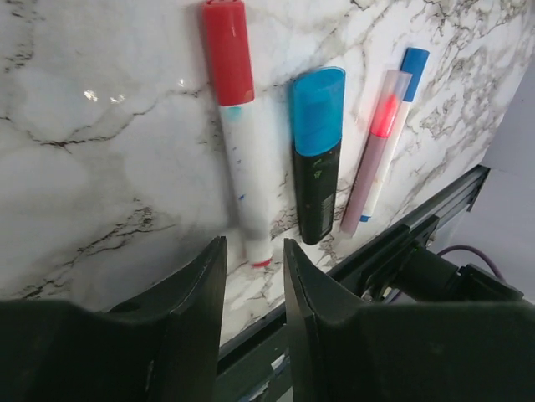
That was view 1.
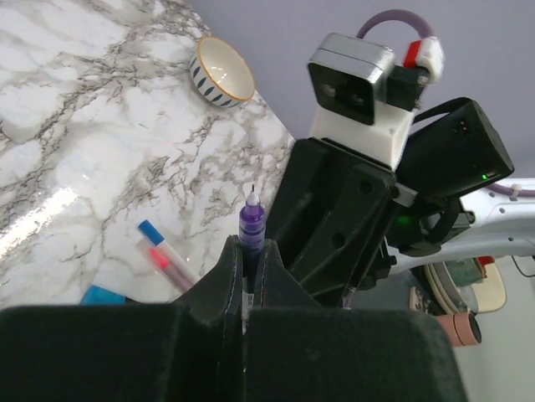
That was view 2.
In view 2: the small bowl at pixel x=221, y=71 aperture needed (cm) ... 10.4
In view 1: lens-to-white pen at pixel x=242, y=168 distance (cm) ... 13.4
